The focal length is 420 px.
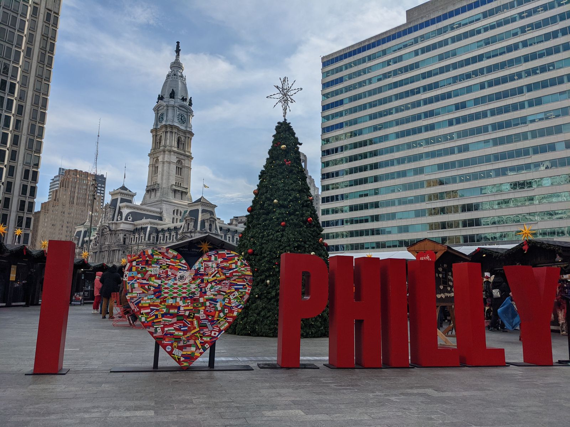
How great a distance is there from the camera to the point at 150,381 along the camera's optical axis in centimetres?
715

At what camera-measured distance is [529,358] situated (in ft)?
33.4

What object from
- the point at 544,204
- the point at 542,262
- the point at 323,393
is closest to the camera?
the point at 323,393

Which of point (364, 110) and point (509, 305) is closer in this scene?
point (509, 305)

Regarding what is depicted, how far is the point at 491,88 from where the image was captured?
195 ft

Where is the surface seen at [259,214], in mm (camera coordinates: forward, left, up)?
(15867, 943, -47)

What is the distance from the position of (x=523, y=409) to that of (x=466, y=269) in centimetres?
448

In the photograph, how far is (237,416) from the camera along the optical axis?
5.16m

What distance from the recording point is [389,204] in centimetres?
6869

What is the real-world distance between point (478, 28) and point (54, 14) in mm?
72831

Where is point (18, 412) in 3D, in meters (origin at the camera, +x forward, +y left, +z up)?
(5.01, 3.16, -2.36)

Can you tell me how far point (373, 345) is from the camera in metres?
9.35

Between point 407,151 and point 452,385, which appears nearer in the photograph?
point 452,385

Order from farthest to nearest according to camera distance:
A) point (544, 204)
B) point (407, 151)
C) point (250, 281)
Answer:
1. point (407, 151)
2. point (544, 204)
3. point (250, 281)

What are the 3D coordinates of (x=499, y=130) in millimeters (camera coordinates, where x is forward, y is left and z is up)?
(58031, -29484, 11426)

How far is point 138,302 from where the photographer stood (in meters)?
8.34

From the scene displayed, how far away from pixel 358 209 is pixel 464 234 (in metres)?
18.1

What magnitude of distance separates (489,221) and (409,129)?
1889cm

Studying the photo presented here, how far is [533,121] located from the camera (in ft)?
181

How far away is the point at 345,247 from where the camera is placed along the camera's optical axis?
73.8 meters

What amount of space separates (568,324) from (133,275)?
10.4 m

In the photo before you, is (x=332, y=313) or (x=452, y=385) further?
(x=332, y=313)

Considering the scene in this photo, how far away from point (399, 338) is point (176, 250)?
1670 cm
